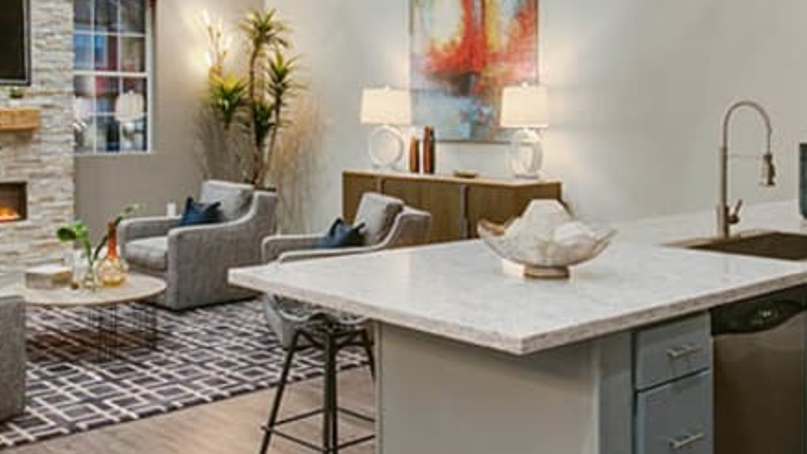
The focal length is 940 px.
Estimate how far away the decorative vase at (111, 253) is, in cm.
535.2
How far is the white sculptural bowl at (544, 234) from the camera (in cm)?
260.2
